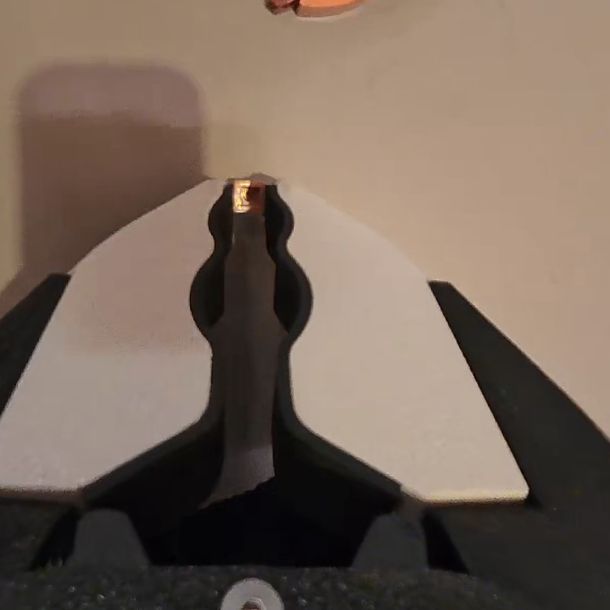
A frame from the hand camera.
Does the spot at pixel (496, 397) sit beyond the 6.3 centimetres mark from the camera?
(A) Yes (B) No
-> A
What's the distance from my viewpoint to the spot at pixel (561, 368)?
(A) 17 centimetres (B) 8 centimetres
-> A
Could you tell me how far apart the spot at pixel (563, 405) and the spot at pixel (412, 506) really are? Round it.
-> 3 centimetres
nearer the camera? the spot at pixel (583, 339) or the spot at pixel (563, 405)
(A) the spot at pixel (563, 405) (B) the spot at pixel (583, 339)
-> A
What's the range from the camera to the spot at pixel (68, 562)?
(A) 6 centimetres (B) 3 centimetres (C) 14 centimetres
-> A
